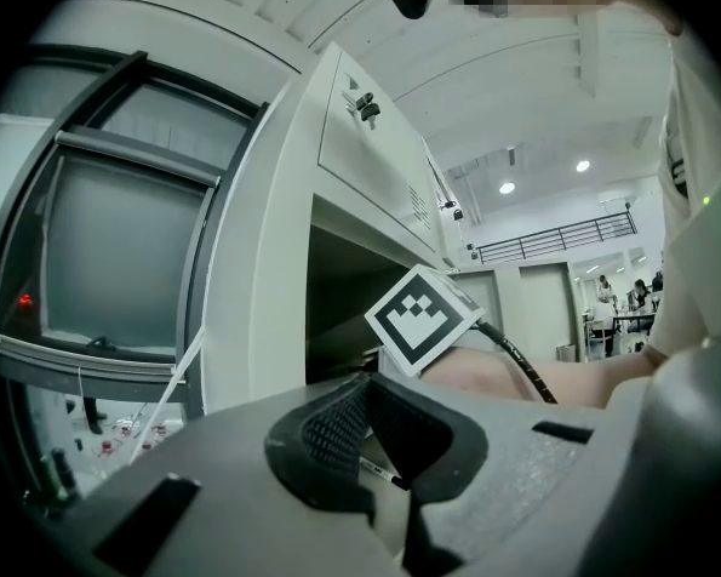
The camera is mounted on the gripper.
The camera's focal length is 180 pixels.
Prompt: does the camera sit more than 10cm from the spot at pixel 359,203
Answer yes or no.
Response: Yes.

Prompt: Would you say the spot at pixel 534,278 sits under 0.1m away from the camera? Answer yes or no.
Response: No.

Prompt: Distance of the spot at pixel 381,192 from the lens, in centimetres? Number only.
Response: 19.4

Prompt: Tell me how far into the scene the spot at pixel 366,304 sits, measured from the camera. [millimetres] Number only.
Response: 412

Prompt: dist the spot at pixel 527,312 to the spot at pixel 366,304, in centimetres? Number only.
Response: 31.6

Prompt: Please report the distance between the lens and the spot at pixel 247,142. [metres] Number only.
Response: 0.722

